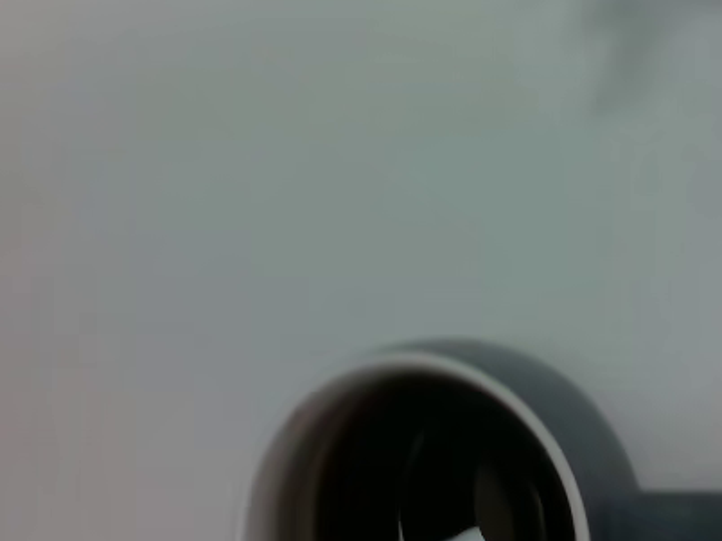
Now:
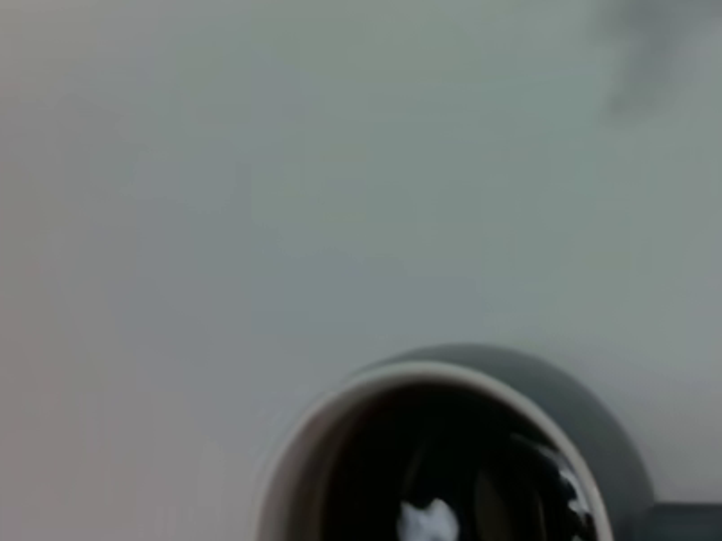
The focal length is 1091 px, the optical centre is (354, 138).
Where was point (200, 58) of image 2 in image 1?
[194, 68]
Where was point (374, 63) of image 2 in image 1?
[363, 68]
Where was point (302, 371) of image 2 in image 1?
[300, 369]
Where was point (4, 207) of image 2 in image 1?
[8, 219]
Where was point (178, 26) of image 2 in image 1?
[173, 37]
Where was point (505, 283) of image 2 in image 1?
[495, 277]
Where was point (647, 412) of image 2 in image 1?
[636, 399]
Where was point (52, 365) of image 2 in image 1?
[58, 371]
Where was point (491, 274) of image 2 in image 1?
[481, 269]
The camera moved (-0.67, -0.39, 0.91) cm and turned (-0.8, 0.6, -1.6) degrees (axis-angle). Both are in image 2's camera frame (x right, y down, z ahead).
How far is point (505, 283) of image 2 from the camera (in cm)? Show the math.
Same point in image 1: (495, 277)
Lens distortion: small
Without the rotation = (495, 277) rotated by (0.8, -0.6, 1.6) degrees = (479, 265)
Parallax in x = 479 − 505 = -26 px
Pixels from centre = 479 − 354 = 125 px
Depth = (focal length × move right − pixels from centre × move ahead) / parallax = (1091 × (-0.67) − 125 × 0.91) / (-26) = (-730.97 − 113.75) / (-26) = -844.72 / (-26) = 32.5 cm
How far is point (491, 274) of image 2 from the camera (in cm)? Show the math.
Same point in image 1: (481, 269)
Lens distortion: small
Without the rotation = (481, 269) rotated by (0.8, -0.6, 1.6) degrees = (466, 257)
Parallax in x = 466 − 491 = -25 px
Pixels from centre = 466 − 354 = 112 px
Depth = (focal length × move right − pixels from centre × move ahead) / parallax = (1091 × (-0.67) − 112 × 0.91) / (-25) = (-730.97 − 101.92) / (-25) = -832.89 / (-25) = 33.3 cm
